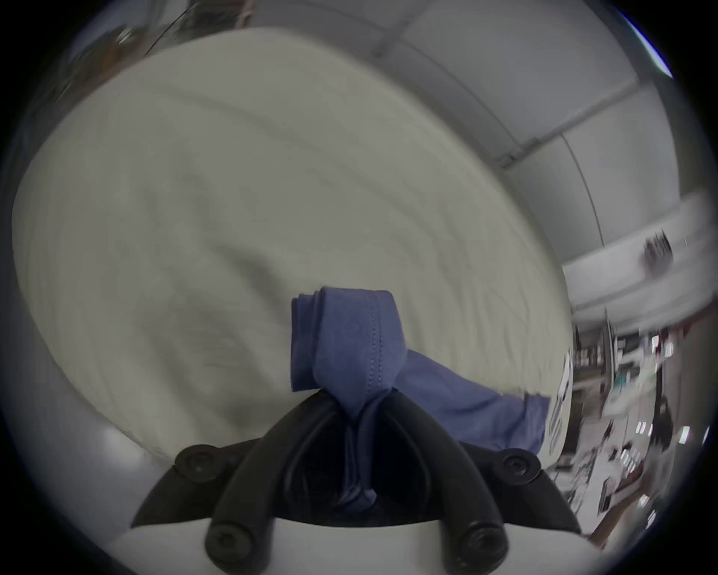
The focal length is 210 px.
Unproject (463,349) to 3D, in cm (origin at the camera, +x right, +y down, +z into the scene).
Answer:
(14.6, 8.5, 26.7)

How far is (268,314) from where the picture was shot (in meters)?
0.170

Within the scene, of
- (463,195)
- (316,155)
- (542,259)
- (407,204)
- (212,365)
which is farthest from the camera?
(542,259)

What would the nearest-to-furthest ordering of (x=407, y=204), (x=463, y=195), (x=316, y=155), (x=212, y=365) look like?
(x=212, y=365)
(x=316, y=155)
(x=407, y=204)
(x=463, y=195)

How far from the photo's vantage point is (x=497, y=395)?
0.938 feet

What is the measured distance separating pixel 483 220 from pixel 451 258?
0.177 metres

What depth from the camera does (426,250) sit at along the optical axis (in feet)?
0.891

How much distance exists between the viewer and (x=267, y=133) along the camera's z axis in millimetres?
198

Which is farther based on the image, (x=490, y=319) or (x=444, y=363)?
(x=490, y=319)

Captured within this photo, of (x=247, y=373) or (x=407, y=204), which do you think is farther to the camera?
(x=407, y=204)

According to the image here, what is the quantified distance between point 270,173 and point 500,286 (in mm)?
419

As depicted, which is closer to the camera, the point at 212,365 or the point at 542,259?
the point at 212,365

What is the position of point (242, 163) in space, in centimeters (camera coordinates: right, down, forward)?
(-12.6, -13.5, 18.2)

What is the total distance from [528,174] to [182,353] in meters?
1.678

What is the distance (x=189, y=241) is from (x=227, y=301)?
67 mm

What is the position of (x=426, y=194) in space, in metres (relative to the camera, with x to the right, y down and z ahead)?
(0.105, -0.146, 0.300)

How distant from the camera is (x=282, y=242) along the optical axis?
7.38 inches

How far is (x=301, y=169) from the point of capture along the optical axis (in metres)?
0.210

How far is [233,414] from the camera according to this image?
0.136 m

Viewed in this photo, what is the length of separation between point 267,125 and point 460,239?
32.7 centimetres

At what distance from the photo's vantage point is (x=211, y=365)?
5.41 inches

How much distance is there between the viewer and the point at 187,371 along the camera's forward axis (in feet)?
0.411

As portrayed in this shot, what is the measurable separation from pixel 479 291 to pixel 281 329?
0.985 ft
